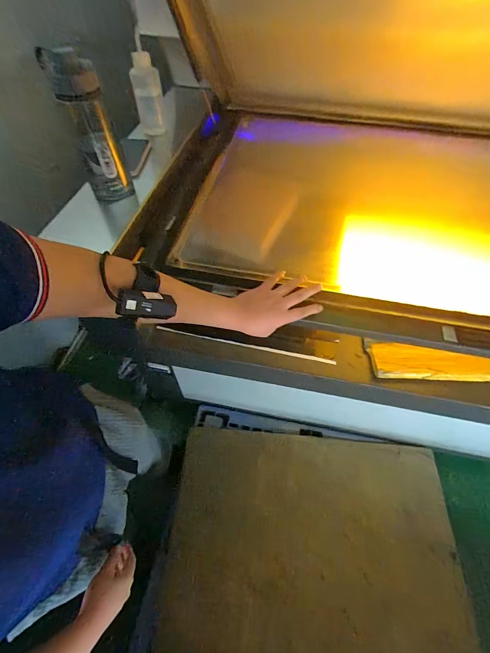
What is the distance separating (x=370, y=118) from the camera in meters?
1.018

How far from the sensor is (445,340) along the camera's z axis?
0.569 m

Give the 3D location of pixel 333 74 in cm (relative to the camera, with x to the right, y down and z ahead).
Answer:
(25.6, -72.9, 89.0)

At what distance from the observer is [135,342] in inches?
32.13

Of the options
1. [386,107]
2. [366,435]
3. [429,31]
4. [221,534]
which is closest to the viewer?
[429,31]

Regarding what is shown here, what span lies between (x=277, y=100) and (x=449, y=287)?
0.863 metres

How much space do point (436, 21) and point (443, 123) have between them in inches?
12.96

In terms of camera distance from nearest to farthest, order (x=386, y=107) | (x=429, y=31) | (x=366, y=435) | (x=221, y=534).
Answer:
1. (x=429, y=31)
2. (x=386, y=107)
3. (x=221, y=534)
4. (x=366, y=435)

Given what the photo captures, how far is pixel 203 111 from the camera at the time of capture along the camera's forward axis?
1134 millimetres

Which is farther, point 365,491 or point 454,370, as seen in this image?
point 365,491

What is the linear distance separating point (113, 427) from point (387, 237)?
103.6cm

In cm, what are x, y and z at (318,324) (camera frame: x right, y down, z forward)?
(13.8, -0.4, 57.8)

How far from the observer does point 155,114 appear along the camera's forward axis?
83.8 cm

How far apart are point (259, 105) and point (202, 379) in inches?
40.18

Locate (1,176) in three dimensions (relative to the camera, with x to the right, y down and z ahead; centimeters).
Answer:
(-52.8, -32.5, 66.8)

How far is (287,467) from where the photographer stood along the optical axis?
4.179 feet

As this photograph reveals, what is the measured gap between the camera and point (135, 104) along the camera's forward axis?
814 mm

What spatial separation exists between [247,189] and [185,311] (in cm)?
68.6

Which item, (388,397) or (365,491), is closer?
(388,397)

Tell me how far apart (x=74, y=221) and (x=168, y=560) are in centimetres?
113.3

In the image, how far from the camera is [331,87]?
36.78 inches

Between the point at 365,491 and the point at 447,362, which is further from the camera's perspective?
the point at 365,491

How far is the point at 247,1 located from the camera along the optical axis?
661 mm
